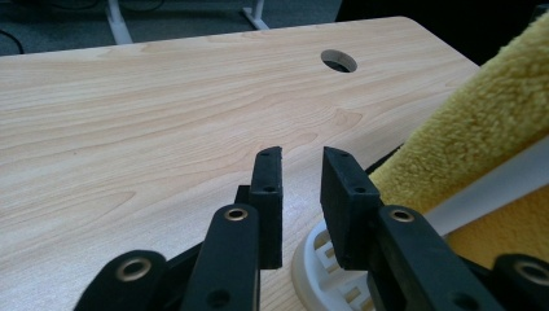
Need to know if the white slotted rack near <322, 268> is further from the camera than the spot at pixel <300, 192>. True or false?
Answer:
False
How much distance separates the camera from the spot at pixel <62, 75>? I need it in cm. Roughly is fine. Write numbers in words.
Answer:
Twenty-four centimetres
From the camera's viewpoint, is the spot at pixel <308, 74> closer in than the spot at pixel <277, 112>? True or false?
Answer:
False
